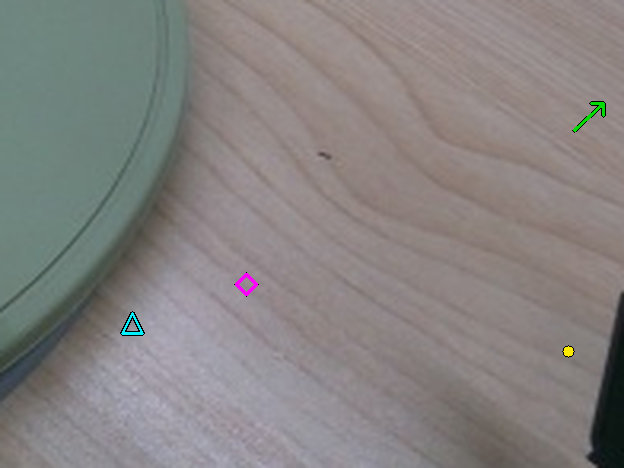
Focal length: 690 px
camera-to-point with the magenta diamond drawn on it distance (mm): 122
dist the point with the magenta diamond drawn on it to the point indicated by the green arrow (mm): 92
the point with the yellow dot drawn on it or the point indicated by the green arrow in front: point with the yellow dot drawn on it
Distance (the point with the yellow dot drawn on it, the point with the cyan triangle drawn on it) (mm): 76
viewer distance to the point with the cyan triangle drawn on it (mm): 114
